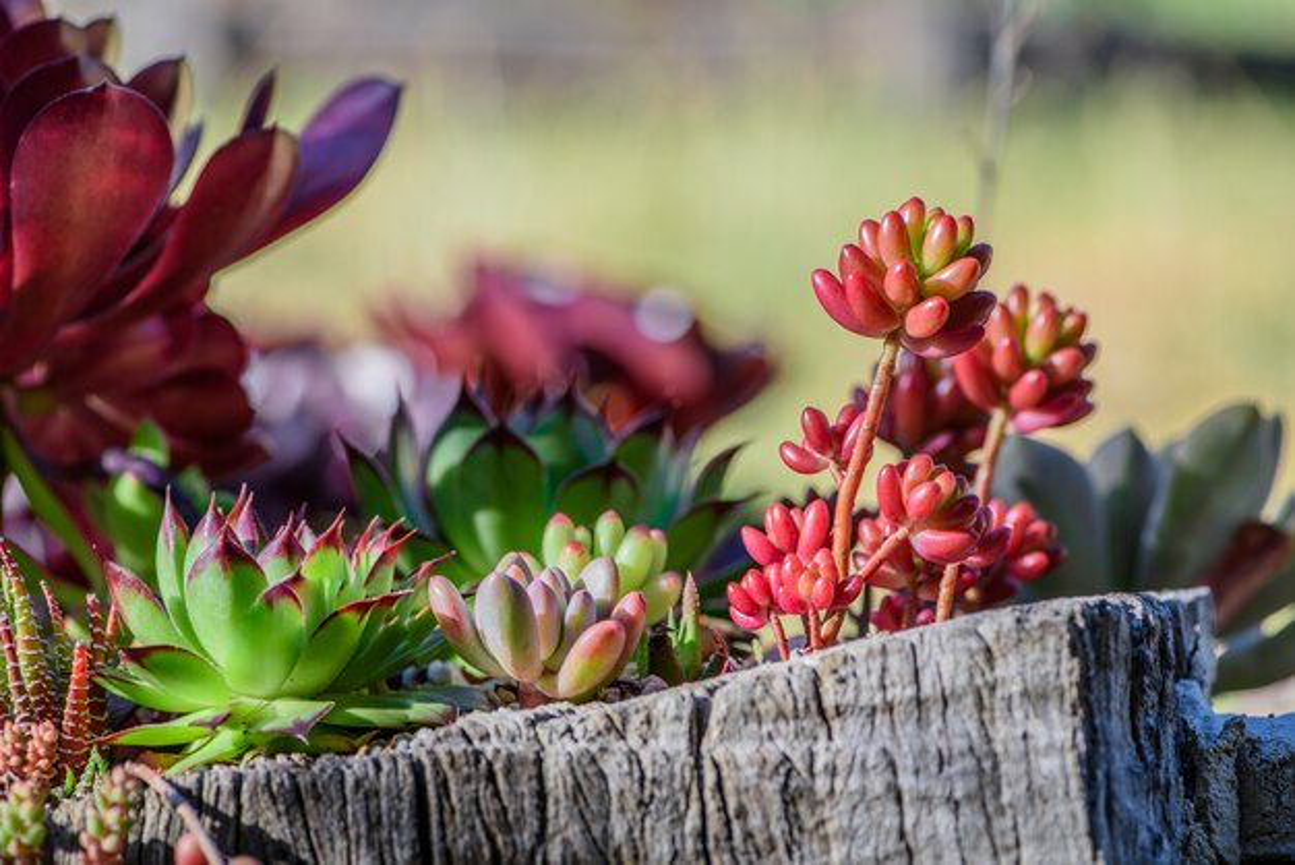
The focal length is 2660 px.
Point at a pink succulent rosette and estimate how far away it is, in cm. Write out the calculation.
Pixel: (545, 625)
Edge pixels: (435, 615), (642, 634)
Size in pixels = √((642 − 435)² + (634 − 615)²) = 208 px
Physical size ≈ 3.4 cm
Distance = focal length × physical size / size in pixels = 2660 × 3.4 / 208 = 43.5 cm
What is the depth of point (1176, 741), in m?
0.437
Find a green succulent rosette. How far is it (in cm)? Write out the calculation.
Pixel: (545, 481)
Edge pixels: (354, 472), (739, 501)
Size in pixels = √((739 − 354)² + (501 − 472)²) = 386 px
Physical size ≈ 7.4 cm
Distance = focal length × physical size / size in pixels = 2660 × 7.4 / 386 = 51.0 cm
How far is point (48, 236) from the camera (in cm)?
48.3
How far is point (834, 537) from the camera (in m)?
0.434
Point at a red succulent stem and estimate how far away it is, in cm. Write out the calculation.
Pixel: (861, 458)
Edge pixels: (838, 625), (892, 336)
Size in pixels = √((892 − 838)² + (625 − 336)²) = 294 px
Physical size ≈ 4.7 cm
Distance = focal length × physical size / size in pixels = 2660 × 4.7 / 294 = 42.5 cm
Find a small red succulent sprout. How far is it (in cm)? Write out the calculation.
Pixel: (911, 282)
Edge pixels: (814, 276), (991, 294)
Size in pixels = √((991 − 814)² + (294 − 276)²) = 178 px
Physical size ≈ 2.8 cm
Distance = focal length × physical size / size in pixels = 2660 × 2.8 / 178 = 41.8 cm
